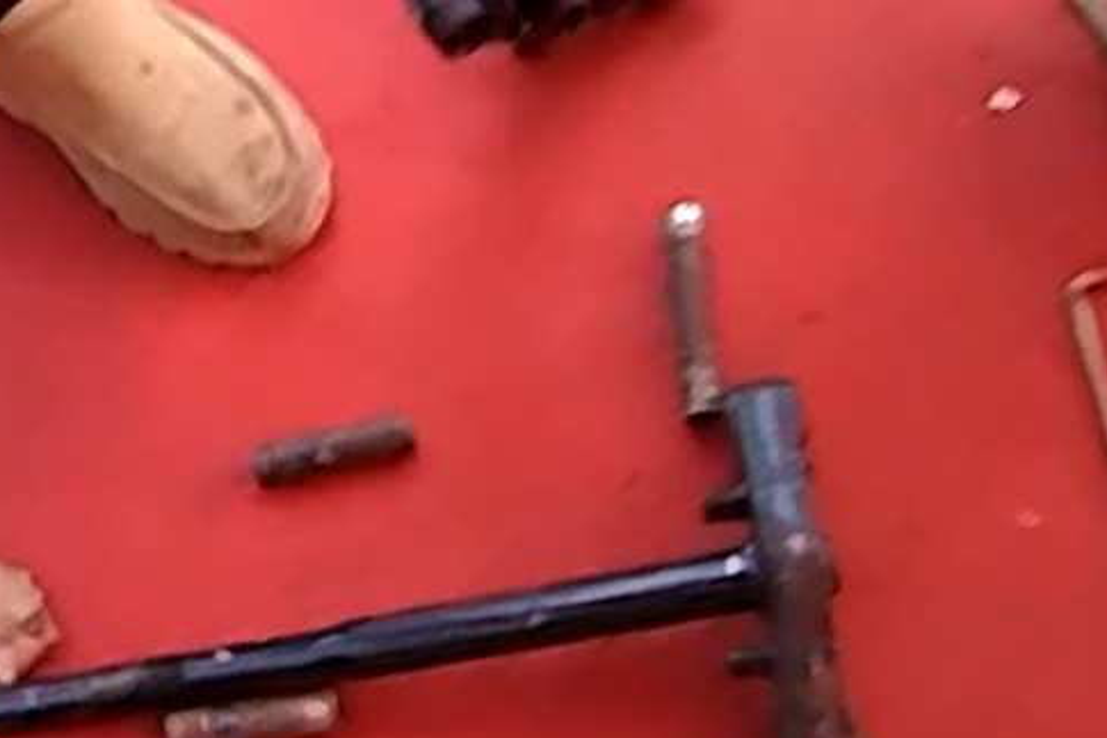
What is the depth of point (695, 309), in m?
0.812
